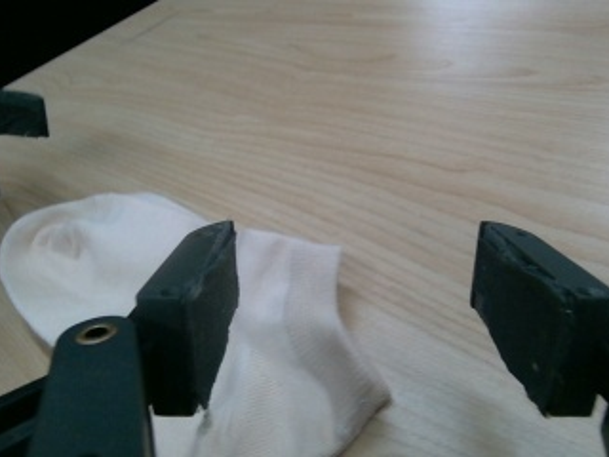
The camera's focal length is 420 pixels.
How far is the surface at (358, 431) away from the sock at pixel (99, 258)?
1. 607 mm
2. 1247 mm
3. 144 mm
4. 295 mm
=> 3. 144 mm
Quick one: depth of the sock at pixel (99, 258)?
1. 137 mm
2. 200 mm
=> 2. 200 mm
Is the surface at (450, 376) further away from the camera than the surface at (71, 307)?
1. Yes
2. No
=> 2. No
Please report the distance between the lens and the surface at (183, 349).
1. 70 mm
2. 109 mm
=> 1. 70 mm
